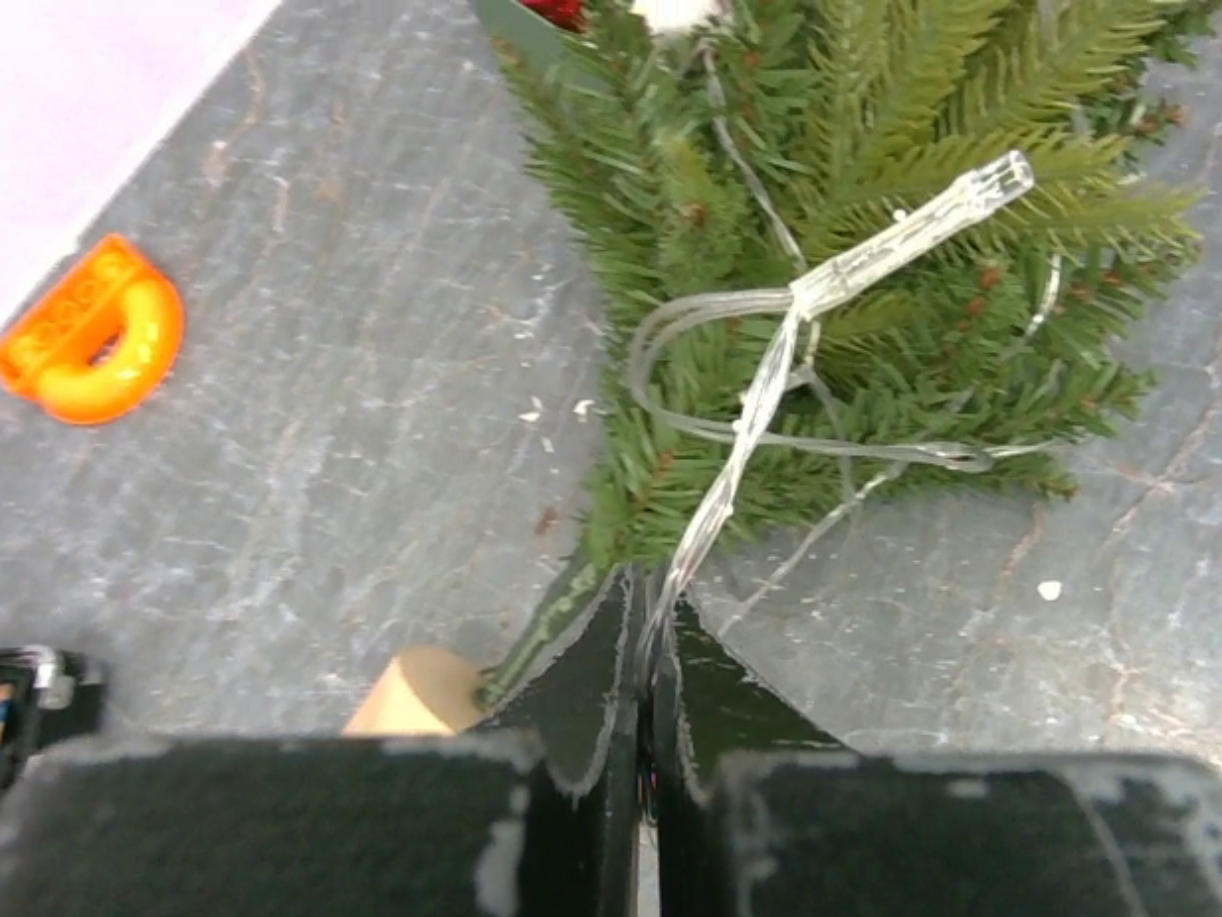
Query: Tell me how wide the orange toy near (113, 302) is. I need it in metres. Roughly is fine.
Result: I'd say 0.09 metres.
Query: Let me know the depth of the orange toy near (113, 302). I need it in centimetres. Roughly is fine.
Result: Its depth is about 46 centimetres.
